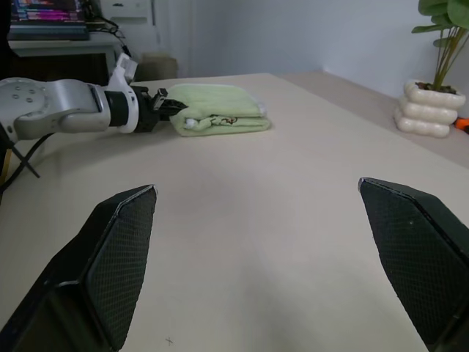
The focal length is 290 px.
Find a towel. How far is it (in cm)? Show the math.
Location: (220, 109)
Edges: (182, 110), (265, 110)
Span in pixels = 265 - 182 = 83 px
Physical span ≈ 13.9 cm
Distance from the camera = focal length × physical span / span in pixels = 290 × 13.9 / 83 = 48.6 cm
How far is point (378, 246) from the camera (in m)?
0.089
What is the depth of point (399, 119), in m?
0.546
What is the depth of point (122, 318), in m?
0.069
